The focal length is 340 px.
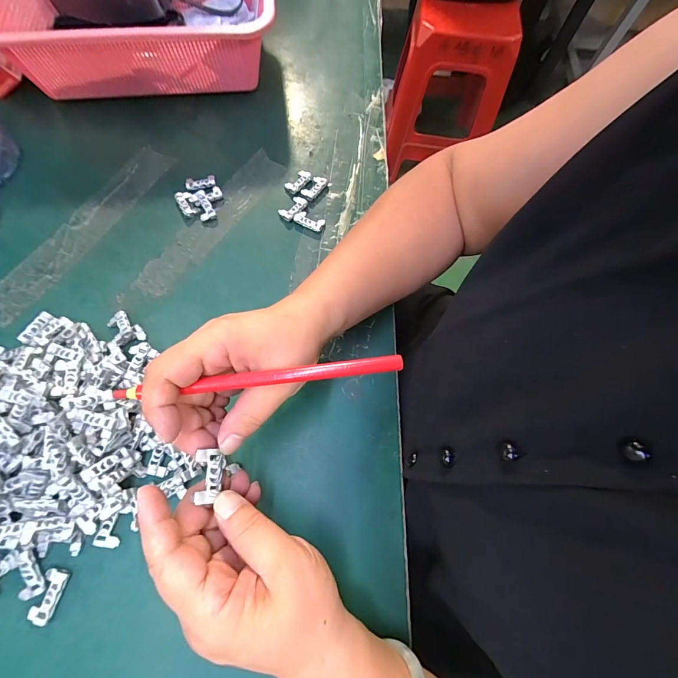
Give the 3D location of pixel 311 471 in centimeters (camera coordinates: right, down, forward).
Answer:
(-2.2, 10.5, 27.1)

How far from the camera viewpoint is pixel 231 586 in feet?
0.556

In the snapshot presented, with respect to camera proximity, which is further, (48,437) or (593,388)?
(48,437)

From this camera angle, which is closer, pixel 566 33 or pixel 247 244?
pixel 247 244

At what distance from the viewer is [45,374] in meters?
0.264

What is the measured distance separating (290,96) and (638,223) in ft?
1.377

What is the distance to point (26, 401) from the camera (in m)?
0.245

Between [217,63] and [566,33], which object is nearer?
[217,63]

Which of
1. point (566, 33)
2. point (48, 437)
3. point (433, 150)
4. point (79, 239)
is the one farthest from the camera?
point (566, 33)

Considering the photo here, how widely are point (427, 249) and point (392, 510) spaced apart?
0.682 feet

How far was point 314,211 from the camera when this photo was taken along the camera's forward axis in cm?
36.2

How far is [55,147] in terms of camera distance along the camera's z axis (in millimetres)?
377

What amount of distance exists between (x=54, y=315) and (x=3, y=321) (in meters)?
0.045

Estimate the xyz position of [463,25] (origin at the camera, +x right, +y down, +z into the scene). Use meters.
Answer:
(0.344, -0.865, 0.941)

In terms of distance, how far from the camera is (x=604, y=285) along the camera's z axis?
16.1 cm

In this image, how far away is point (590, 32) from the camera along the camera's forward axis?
61.31 inches

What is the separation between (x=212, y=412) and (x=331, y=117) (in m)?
0.377

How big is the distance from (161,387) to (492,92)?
1.327 m

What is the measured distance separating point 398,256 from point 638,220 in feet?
0.486

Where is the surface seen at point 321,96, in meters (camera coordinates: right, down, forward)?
(-0.023, -0.303, 0.427)

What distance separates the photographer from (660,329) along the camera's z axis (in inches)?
5.71

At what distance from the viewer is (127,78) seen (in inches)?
14.75

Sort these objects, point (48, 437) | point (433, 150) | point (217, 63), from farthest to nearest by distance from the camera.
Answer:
point (433, 150) > point (217, 63) > point (48, 437)
